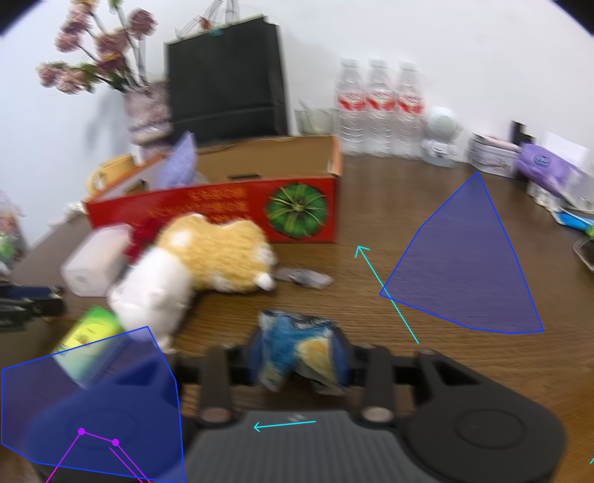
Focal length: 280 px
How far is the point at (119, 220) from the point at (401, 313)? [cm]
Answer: Approximately 32.9 cm.
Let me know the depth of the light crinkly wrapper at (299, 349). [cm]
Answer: It's about 12.0 cm away.
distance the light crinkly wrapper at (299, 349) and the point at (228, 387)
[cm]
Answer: approx 5.7 cm
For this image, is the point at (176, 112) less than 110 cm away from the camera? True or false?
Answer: true
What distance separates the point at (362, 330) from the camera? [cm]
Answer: Estimated at 18.9 cm.
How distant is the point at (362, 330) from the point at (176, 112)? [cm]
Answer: Roughly 59.6 cm in a straight line.
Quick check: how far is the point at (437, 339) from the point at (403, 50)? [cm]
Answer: Somewhere around 61.1 cm.
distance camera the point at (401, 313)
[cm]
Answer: Depth: 19.8 cm.
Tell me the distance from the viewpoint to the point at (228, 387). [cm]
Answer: Roughly 6.7 cm from the viewpoint.
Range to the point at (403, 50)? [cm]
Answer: The depth is 43.7 cm.
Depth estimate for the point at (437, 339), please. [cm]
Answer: 17.4 cm, roughly.
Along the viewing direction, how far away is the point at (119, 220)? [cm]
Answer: 28.9 cm, roughly.
